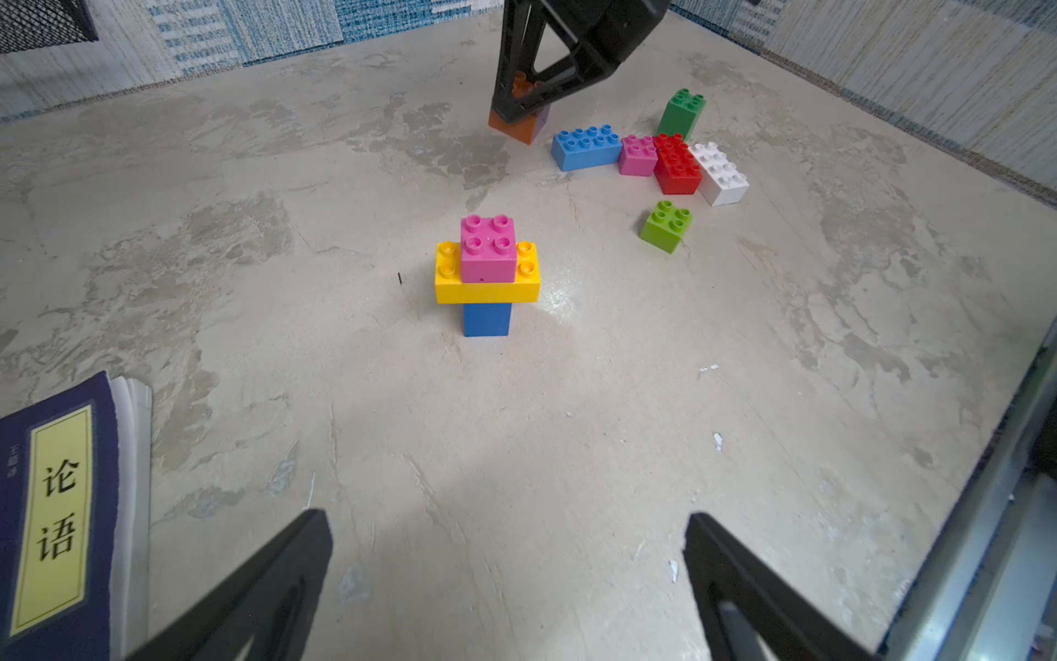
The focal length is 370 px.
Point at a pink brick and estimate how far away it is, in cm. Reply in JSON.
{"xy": [487, 249], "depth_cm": 20.5}
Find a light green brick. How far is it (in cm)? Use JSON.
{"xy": [666, 224], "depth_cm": 30.9}
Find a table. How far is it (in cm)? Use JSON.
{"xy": [571, 458], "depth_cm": 22.1}
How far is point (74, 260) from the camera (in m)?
0.274
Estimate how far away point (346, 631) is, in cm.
17.3
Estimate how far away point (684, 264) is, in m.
0.312
